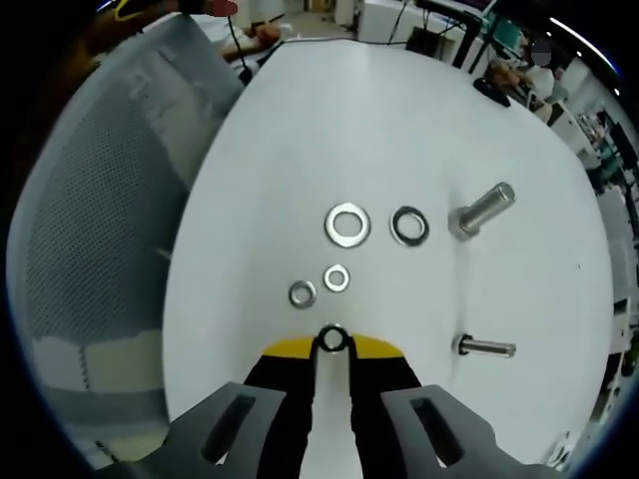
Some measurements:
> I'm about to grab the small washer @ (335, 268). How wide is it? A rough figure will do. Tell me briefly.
Maybe 2 cm.
